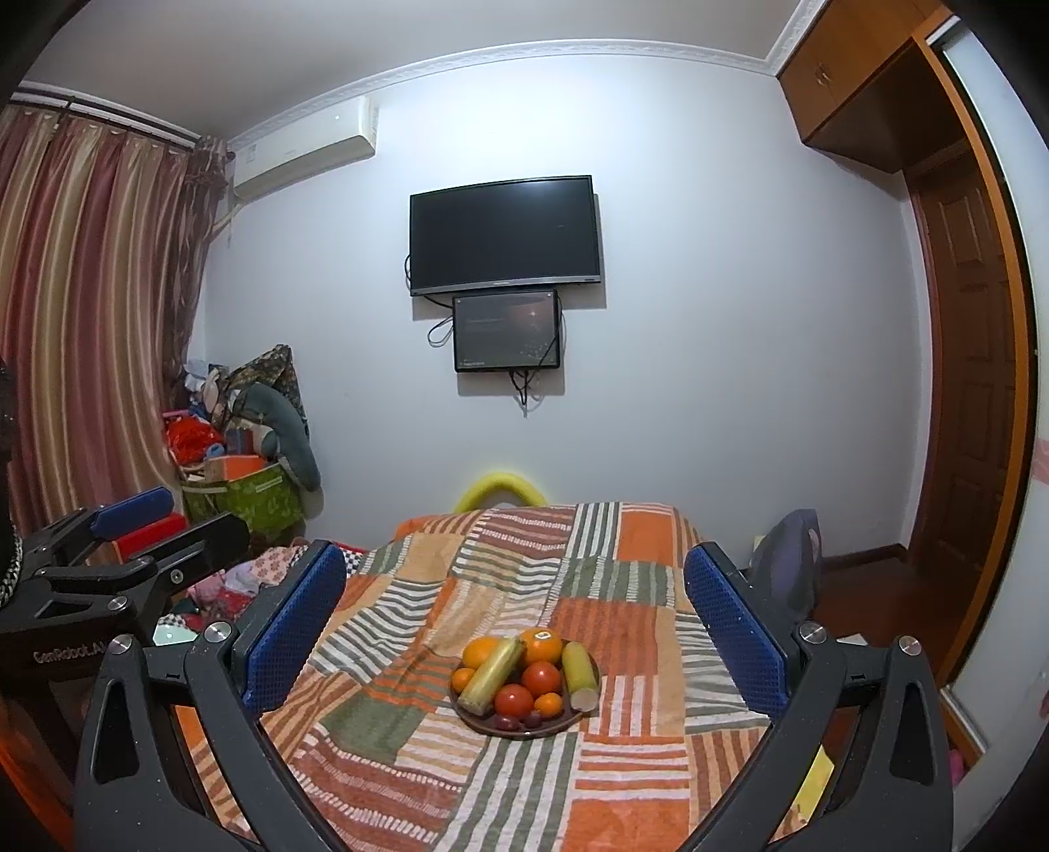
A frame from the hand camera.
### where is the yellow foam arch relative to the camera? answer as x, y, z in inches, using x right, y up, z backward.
(-1.9, -9.1, -62.2)

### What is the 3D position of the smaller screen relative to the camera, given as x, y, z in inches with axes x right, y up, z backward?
(-0.8, 14.3, -55.9)

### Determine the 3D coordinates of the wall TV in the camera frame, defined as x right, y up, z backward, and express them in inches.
(-1.0, 29.1, -53.5)

